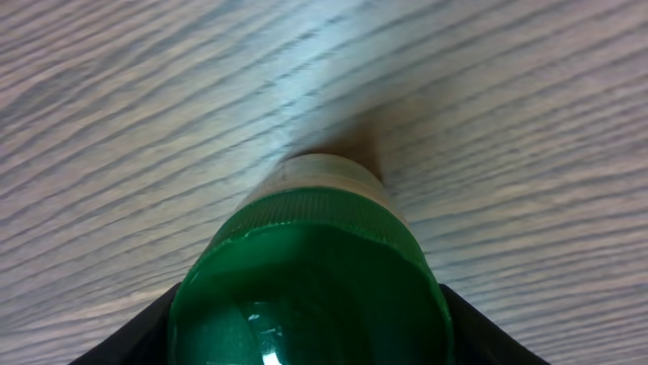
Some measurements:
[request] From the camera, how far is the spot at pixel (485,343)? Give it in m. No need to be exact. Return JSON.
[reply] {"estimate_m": 0.06}
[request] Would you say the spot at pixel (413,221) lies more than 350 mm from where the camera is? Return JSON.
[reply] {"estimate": false}
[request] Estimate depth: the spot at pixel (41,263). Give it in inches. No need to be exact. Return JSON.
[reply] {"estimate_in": 7}
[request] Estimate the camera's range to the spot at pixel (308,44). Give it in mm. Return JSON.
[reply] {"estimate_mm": 141}
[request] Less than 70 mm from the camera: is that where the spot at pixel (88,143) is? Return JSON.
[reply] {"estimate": false}
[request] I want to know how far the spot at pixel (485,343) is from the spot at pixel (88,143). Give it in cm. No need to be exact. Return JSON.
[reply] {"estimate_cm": 19}
